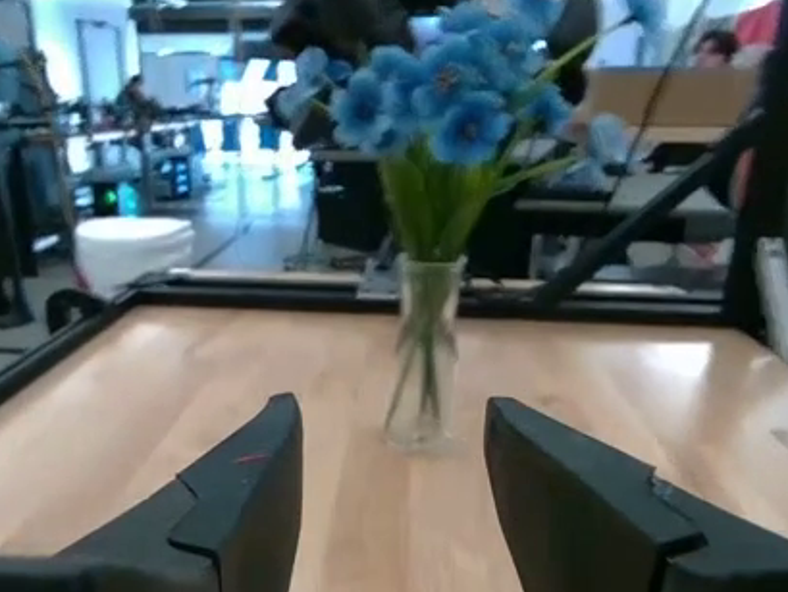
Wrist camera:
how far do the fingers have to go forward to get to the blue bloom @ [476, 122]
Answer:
about 0.239 m
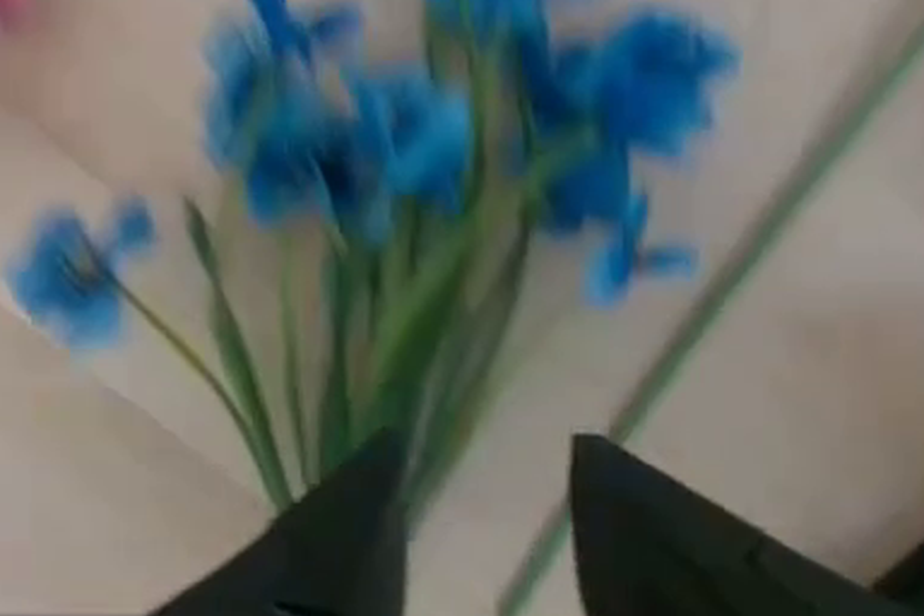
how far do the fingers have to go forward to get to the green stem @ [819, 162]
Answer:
about 0.119 m
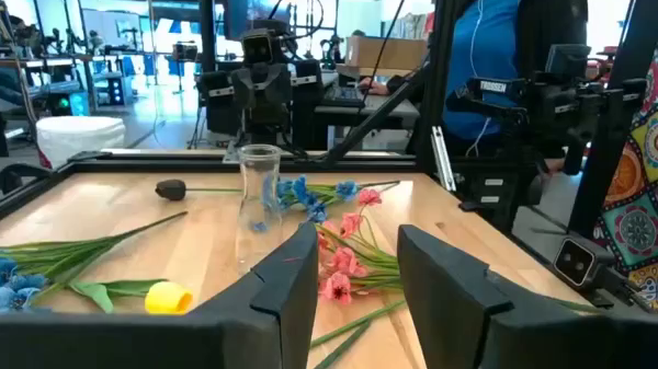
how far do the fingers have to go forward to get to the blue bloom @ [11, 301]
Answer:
about 0.142 m
